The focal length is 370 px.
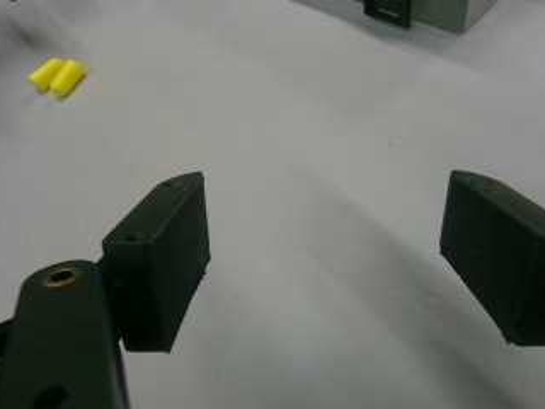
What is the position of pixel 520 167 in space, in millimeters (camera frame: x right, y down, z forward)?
(92, -14, 131)

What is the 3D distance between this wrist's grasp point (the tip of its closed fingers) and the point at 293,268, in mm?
37

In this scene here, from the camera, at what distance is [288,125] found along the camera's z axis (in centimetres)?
17.8

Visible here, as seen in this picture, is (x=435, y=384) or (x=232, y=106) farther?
(x=232, y=106)

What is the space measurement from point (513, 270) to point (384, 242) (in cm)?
6.4

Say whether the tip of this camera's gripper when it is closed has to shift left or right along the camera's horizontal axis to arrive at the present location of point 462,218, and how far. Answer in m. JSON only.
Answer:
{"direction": "right", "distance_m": 0.030}

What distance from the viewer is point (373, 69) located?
0.18 meters

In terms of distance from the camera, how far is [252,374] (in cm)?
12.9

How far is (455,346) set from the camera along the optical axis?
0.11 meters

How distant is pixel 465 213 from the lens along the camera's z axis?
88 millimetres

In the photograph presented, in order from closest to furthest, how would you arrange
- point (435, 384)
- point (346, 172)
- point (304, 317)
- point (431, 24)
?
point (435, 384)
point (304, 317)
point (346, 172)
point (431, 24)

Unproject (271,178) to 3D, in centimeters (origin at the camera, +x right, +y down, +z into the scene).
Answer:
(0.0, -1.2, 16.6)

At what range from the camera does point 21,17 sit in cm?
34.4

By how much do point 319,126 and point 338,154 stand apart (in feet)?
0.06

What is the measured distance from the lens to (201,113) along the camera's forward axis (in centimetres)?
20.3

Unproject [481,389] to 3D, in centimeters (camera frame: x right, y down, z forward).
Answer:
(6.1, 5.4, 10.3)

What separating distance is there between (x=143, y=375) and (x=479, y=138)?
0.16m

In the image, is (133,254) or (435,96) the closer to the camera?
(133,254)

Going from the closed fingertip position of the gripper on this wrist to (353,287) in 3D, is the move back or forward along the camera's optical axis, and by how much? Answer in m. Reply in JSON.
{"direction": "forward", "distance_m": 0.019}

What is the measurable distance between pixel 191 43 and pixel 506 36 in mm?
178

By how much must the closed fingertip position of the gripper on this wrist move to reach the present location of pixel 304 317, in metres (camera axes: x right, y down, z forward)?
(-0.006, 0.034, 0.020)

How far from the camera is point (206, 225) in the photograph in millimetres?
101

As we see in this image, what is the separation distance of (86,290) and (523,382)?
11.6cm

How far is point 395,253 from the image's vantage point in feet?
0.43

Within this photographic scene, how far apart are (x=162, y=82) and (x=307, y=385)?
7.38 inches

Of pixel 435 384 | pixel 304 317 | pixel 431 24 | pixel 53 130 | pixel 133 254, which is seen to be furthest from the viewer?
pixel 53 130
